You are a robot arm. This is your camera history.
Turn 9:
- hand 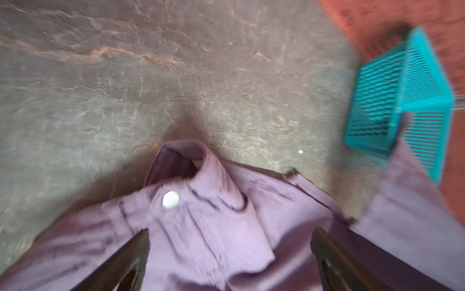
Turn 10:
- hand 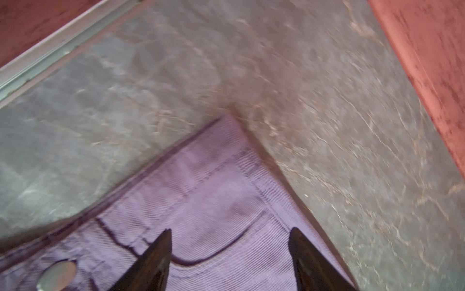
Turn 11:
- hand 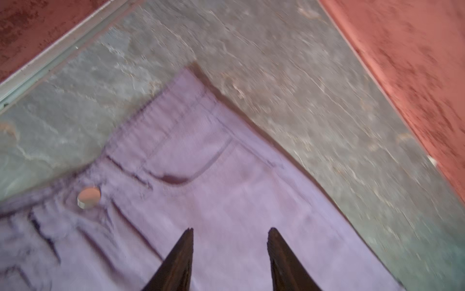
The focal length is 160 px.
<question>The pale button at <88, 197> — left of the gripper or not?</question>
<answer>Yep</answer>
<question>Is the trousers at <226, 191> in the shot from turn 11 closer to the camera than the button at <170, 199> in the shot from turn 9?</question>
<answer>Nope</answer>
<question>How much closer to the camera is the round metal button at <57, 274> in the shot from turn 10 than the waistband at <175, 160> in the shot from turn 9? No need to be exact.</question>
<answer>3 inches</answer>
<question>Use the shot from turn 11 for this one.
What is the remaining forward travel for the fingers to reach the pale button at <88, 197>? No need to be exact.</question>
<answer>3 inches</answer>
